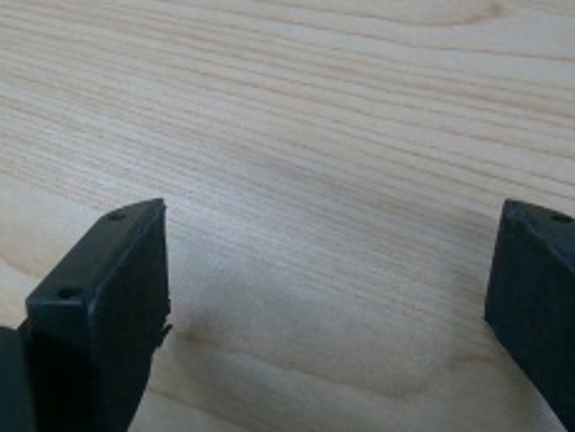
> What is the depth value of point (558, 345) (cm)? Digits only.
7.2
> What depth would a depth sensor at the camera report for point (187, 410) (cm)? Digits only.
10.2
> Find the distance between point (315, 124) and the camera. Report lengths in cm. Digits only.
13.4
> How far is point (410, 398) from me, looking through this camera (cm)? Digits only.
10.0
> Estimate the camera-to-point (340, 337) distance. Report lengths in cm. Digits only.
10.7
